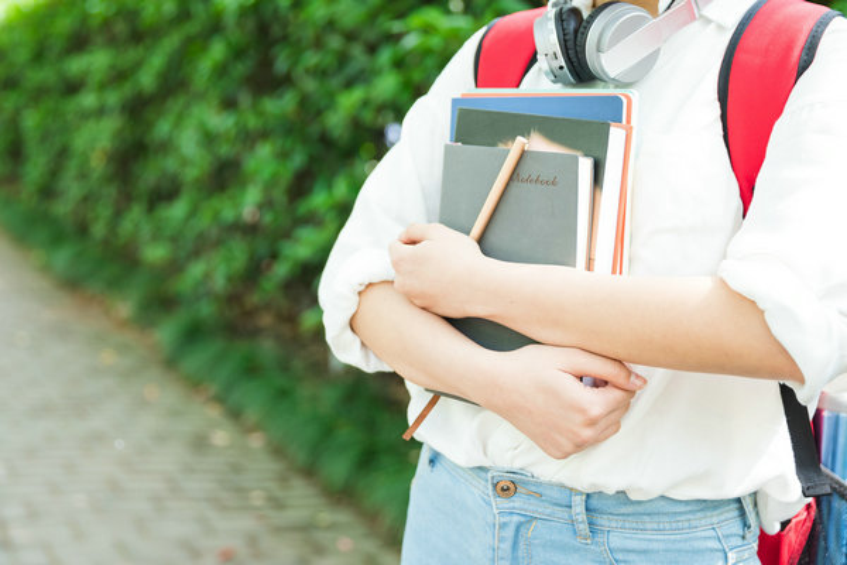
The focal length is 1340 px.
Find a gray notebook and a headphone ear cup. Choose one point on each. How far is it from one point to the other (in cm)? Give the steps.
Gray notebook: pixel (518, 215), depth ≈ 129.9 cm
Headphone ear cup: pixel (569, 40), depth ≈ 131.0 cm
Offset across the image ≈ 17.9 cm
Depth offset = 131.0 - 129.9 = 1.1 cm
Straight-line distance = sqrt(offset across the image^2 + depth offset^2) = sqrt(17.9^2 + 1.1^2) = 17.9 cm
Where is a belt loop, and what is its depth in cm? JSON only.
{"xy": [580, 517], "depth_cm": 130.1}
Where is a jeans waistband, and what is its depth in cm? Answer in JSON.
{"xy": [597, 503], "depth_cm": 130.7}
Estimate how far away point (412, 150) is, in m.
1.468
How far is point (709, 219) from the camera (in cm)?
123.8
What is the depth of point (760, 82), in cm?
121.5
